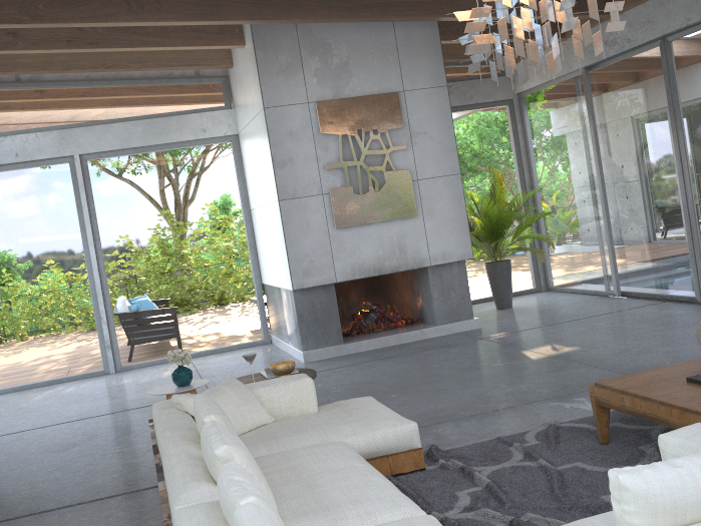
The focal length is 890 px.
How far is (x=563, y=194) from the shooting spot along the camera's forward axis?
11.4 meters

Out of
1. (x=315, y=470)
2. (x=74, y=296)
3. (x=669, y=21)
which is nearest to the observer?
(x=315, y=470)

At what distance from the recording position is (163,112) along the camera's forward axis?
36.1ft

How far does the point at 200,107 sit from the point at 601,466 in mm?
7936

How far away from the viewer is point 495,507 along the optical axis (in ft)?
13.5

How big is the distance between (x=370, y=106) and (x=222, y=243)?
294 cm

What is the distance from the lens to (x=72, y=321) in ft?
35.4

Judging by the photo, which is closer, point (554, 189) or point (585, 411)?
point (585, 411)

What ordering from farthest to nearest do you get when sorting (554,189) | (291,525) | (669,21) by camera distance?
(554,189)
(669,21)
(291,525)

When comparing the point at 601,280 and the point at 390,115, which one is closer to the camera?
the point at 390,115

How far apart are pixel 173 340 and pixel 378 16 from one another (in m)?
4.79

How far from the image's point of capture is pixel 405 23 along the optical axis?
9521 millimetres

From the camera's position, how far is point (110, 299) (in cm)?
1089

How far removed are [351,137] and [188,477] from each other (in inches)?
247

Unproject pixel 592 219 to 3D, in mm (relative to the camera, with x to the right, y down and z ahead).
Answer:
(2940, -526, 10782)

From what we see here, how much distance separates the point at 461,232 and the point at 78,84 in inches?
195

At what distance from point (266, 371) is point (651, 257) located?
5.41 m

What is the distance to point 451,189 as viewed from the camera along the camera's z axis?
9.68 metres

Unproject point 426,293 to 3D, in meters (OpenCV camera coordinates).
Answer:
(0.85, 0.33, 9.92)

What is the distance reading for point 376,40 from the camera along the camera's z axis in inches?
372

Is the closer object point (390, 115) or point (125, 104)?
point (390, 115)

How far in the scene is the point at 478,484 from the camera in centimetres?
448

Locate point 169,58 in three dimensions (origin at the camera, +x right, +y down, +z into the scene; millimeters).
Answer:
(-2127, -2413, 10454)
